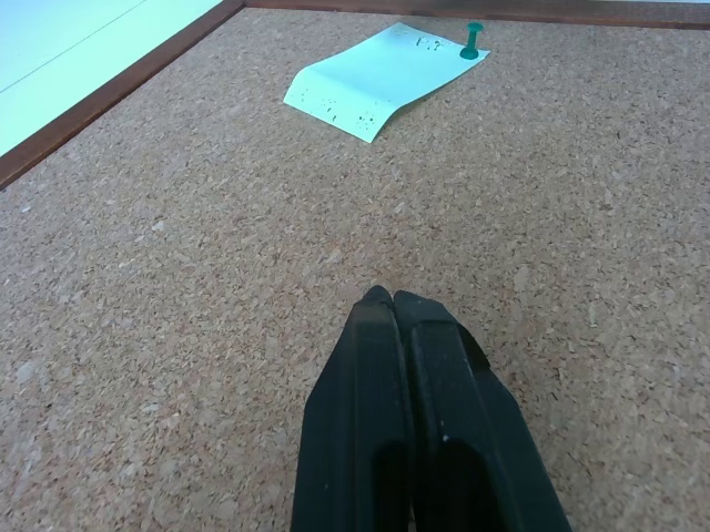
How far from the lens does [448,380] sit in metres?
0.07

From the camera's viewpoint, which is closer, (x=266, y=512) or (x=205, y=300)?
(x=266, y=512)

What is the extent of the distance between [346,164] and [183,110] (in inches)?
3.46

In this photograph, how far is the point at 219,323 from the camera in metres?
0.12

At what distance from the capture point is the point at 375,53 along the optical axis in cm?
19.3

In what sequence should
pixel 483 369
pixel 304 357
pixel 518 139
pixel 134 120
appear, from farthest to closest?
1. pixel 134 120
2. pixel 518 139
3. pixel 304 357
4. pixel 483 369

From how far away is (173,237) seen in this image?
13.7 cm

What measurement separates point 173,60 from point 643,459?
250 millimetres

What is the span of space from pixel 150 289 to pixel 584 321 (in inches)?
4.52

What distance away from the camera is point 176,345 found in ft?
0.37

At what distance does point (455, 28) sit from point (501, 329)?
159mm

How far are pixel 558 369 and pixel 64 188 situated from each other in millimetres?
176

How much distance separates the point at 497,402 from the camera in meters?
0.07

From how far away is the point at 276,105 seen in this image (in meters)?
0.18

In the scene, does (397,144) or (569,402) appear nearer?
(569,402)

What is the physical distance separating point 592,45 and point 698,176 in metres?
0.08

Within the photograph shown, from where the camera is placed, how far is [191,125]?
0.585 feet

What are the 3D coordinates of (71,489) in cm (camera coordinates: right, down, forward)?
(-6.1, 4.8, 9.3)

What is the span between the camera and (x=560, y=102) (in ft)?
0.50

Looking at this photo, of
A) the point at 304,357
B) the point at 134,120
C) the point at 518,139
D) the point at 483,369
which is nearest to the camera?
the point at 483,369

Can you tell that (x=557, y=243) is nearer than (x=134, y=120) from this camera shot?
Yes

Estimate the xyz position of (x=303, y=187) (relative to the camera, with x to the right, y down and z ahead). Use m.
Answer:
(-0.017, -0.027, 0.143)

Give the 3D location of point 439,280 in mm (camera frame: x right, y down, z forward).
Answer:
(22, 3, 113)
